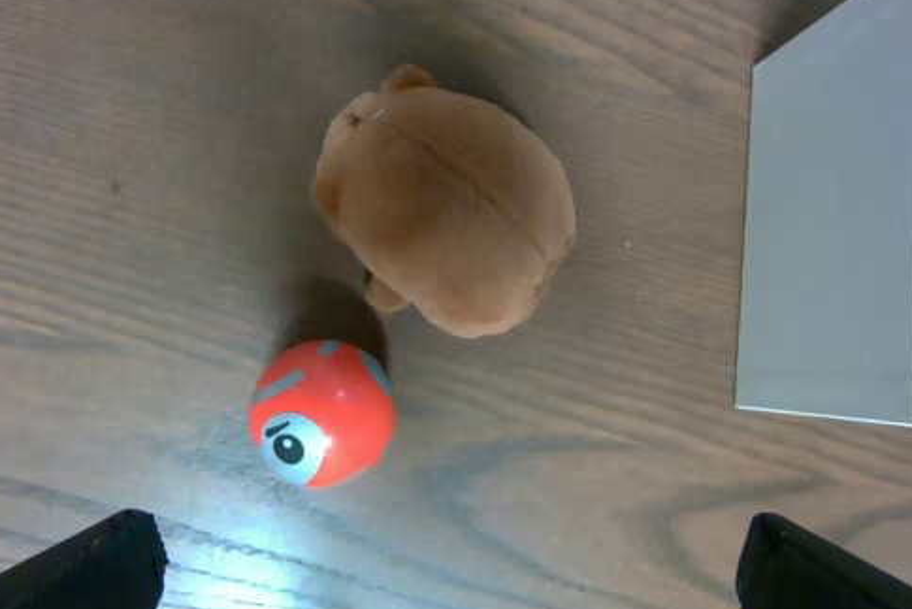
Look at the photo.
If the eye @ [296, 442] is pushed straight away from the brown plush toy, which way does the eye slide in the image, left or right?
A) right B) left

B

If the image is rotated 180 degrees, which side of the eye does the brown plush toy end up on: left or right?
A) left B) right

A

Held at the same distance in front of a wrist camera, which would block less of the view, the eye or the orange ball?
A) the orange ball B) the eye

B

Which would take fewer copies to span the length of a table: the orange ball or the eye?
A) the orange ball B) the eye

A

